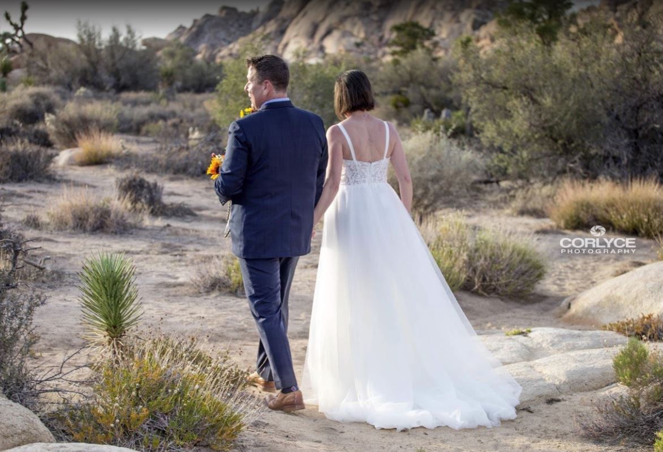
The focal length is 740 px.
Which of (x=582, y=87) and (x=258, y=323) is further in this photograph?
(x=582, y=87)

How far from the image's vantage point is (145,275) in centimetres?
843

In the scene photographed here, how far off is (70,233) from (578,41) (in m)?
11.2

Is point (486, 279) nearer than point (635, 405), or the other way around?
point (635, 405)

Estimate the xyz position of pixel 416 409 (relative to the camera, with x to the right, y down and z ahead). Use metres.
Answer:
(0.52, 1.12, 4.51)

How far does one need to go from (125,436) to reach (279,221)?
1439 millimetres

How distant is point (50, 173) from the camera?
14125 millimetres

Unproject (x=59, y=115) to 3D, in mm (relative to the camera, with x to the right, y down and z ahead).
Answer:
(-6825, -2764, 18484)

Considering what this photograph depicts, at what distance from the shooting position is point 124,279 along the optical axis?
15.7 ft

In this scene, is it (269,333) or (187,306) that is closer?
(269,333)

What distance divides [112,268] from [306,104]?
14.0 meters

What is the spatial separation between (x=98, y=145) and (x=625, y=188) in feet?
35.4

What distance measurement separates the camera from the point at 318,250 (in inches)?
416

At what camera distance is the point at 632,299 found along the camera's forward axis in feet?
23.7

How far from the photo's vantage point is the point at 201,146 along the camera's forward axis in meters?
16.8

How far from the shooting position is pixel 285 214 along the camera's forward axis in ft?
13.9

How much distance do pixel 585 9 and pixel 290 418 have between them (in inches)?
738

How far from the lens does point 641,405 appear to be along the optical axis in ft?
14.0

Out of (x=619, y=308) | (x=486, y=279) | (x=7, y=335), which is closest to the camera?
(x=7, y=335)

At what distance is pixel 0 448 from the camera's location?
116 inches

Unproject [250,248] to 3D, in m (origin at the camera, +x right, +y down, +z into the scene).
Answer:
(-0.46, 0.13, 4.21)

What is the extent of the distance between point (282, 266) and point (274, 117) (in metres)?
0.92

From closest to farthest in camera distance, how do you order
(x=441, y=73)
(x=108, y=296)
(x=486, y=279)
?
(x=108, y=296) → (x=486, y=279) → (x=441, y=73)
